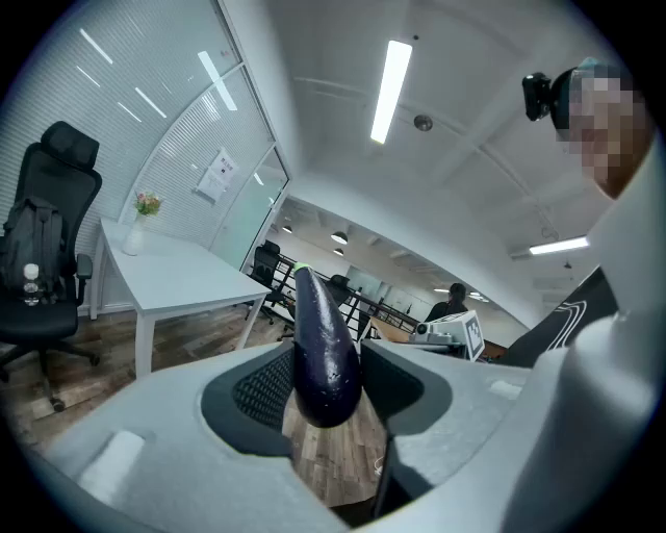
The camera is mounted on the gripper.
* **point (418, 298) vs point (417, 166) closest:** point (417, 166)
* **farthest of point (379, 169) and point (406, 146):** point (379, 169)
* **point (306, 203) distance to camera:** 2.88 metres
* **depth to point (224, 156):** 1.22 metres
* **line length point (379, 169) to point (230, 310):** 3.80 metres
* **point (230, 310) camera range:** 2.16 metres
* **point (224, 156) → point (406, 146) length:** 2.83 metres
